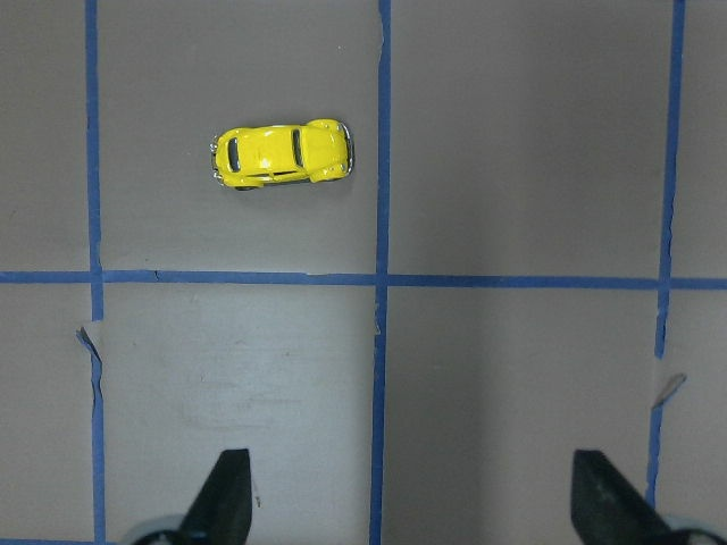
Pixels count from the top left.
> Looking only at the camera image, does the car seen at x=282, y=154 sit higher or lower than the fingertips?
higher
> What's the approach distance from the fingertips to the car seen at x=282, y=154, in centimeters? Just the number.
25.9
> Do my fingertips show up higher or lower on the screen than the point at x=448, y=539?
higher
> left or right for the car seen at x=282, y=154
left
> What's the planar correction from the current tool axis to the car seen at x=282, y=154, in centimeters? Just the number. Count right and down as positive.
[-7.8, -12.3]
